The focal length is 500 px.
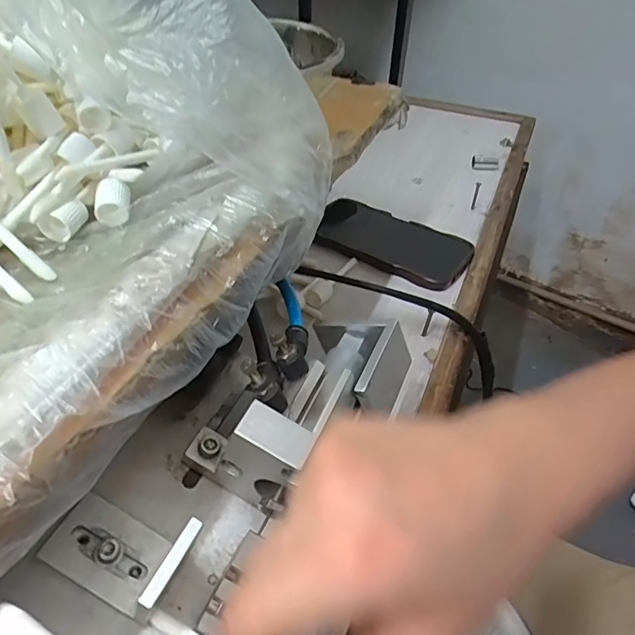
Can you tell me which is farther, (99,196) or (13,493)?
(99,196)

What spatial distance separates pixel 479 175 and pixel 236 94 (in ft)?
1.556

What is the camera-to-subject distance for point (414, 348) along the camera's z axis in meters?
0.417

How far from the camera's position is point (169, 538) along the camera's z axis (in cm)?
25.5

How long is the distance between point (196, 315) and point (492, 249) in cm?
37.6

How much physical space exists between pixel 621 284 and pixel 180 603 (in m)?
1.384

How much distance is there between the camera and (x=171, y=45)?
0.805ft

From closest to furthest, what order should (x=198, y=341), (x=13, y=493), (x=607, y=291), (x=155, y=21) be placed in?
(x=13, y=493) < (x=198, y=341) < (x=155, y=21) < (x=607, y=291)

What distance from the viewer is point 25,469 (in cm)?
15.7

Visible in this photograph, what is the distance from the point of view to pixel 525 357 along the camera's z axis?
4.625 feet

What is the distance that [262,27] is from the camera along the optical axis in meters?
0.266

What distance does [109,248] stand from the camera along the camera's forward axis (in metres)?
0.269

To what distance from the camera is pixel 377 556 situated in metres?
0.140

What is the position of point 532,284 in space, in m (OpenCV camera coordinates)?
(0.652, -0.100, 1.504)

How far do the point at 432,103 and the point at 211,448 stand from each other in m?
0.741

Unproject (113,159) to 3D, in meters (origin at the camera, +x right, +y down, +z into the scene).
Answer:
(-0.117, -0.091, 0.285)

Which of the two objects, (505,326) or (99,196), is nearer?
(99,196)

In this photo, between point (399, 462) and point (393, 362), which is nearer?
point (399, 462)

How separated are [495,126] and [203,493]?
0.685 m

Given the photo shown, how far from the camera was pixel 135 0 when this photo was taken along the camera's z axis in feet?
0.802

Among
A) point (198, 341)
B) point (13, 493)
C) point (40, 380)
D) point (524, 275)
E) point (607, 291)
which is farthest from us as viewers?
point (524, 275)

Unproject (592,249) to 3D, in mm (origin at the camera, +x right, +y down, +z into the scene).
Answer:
(728, -181, 1313)

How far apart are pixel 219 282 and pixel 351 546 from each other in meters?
0.139
